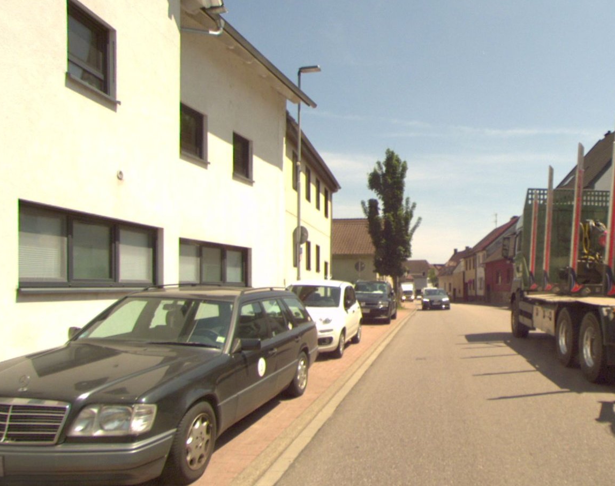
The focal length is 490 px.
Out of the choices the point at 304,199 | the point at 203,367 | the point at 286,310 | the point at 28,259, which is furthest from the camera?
the point at 304,199

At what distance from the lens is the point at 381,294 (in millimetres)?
18391

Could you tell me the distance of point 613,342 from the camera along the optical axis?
535 centimetres

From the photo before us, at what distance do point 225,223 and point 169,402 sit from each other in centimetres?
922

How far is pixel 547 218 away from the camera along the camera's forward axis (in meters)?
10.5

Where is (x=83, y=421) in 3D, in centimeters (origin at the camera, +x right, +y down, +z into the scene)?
(-140, 118, 358)

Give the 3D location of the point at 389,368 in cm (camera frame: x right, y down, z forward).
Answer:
(161, 242, 919)

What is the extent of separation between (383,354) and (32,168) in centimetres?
720

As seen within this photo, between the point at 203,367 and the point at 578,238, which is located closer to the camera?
the point at 203,367

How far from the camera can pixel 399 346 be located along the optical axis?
12.4m

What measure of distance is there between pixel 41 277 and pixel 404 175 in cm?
2470

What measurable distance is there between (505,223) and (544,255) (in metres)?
54.8

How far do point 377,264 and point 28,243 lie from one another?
2422 cm

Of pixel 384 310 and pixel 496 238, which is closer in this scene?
pixel 384 310

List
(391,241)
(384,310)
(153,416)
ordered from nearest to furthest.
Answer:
(153,416) → (384,310) → (391,241)

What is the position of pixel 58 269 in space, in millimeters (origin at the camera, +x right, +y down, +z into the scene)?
(-3200, 405, 7714)

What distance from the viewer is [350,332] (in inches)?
416

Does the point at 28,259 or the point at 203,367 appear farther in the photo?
the point at 28,259

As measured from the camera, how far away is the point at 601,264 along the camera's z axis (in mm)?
9045

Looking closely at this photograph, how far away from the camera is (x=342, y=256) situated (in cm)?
3627

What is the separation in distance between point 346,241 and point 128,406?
1343 inches

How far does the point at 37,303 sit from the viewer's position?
7.04 meters

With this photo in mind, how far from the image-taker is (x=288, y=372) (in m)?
6.07
